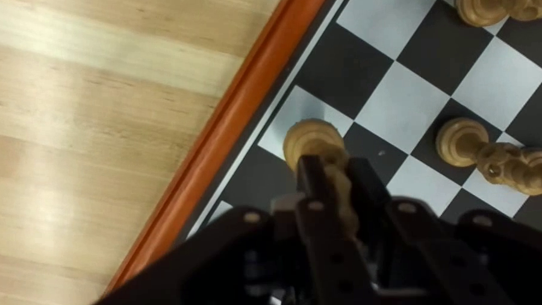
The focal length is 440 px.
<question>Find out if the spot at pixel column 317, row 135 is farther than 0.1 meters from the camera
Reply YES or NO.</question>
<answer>YES</answer>
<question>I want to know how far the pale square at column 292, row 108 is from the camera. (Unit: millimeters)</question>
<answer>246</answer>
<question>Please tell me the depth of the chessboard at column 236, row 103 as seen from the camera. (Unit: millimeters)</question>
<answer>247</answer>
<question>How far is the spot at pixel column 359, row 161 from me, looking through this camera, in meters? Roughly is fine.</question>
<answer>0.17</answer>
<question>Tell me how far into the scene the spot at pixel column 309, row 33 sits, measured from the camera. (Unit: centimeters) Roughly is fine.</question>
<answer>24</answer>
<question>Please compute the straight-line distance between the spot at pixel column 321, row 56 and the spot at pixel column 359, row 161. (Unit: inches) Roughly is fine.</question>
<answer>4</answer>
